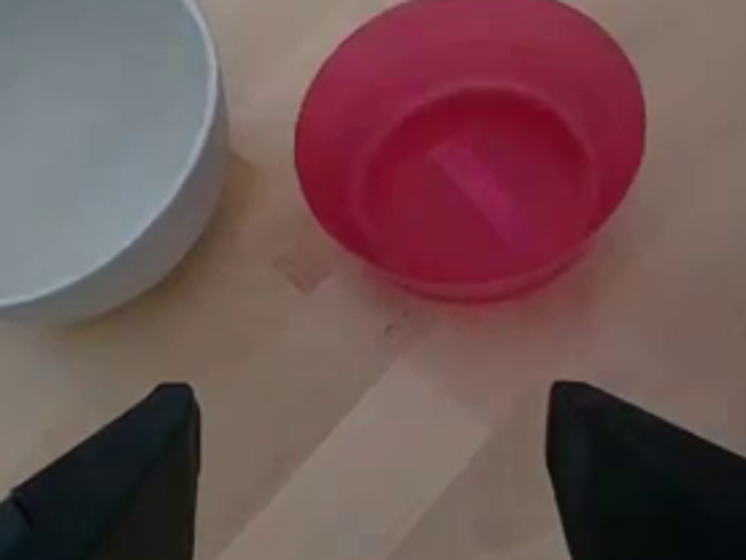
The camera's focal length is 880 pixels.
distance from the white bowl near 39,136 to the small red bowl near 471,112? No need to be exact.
approx. 7 inches
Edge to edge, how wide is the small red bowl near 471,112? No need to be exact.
approx. 4 inches
